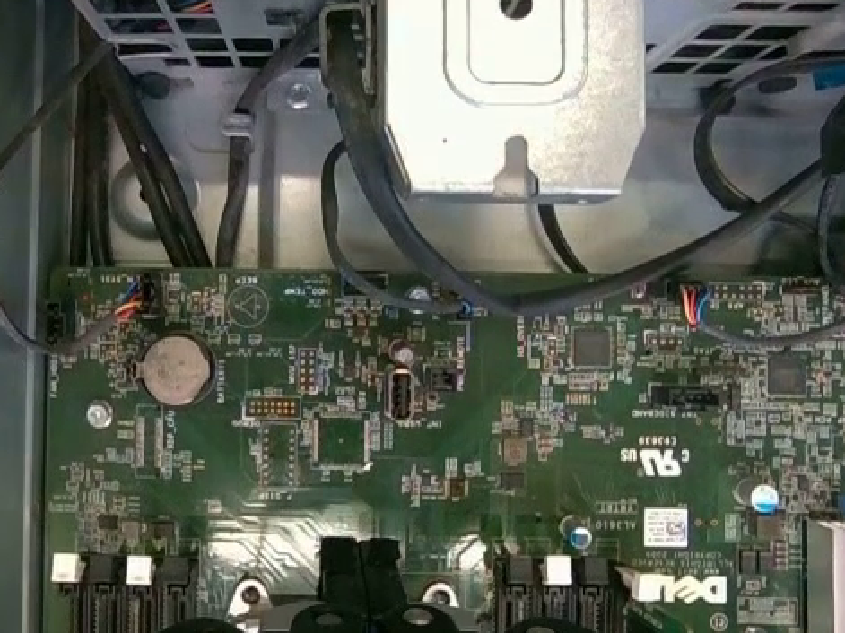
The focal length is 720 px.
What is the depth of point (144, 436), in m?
0.212
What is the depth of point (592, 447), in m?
0.210
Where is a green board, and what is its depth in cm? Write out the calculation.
Pixel: (472, 442)
Opposite edges: (49, 386), (837, 516)
Apparent span = √((837 − 49)² + (516 − 386)²) = 799 px
True span ≈ 23.7 cm
Depth = focal length × true span ÷ apparent span = 720 × 23.7 ÷ 799 = 21.4 cm
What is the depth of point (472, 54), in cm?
13.1
